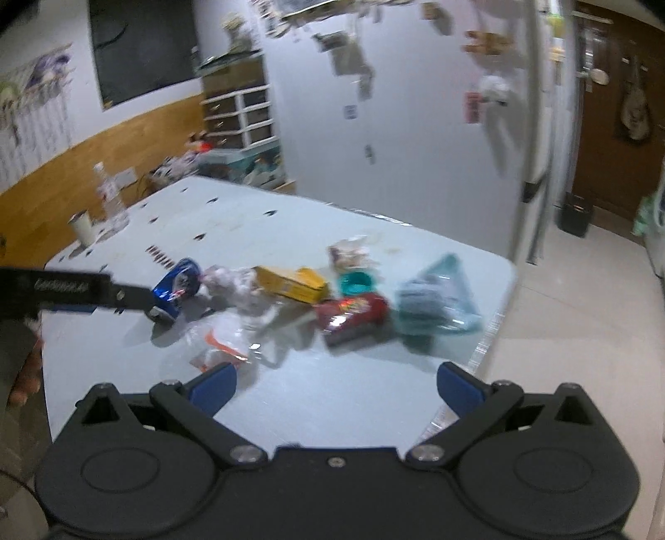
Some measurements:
Query: 20 millimeters wide hole, the red wrapper pass or not
True or false?
Result: false
Query: Can you tell how far the red wrapper is from the camera, in mm? Roughly is fine. Number only.
Result: 360
Query: how long the red wrapper in real life
Give it in mm. Roughly is fine. Number only.
Result: 85
Query: Where along the depth axis is the cup, counting from the camera, in mm? Roughly is fine. Number only.
Result: 695
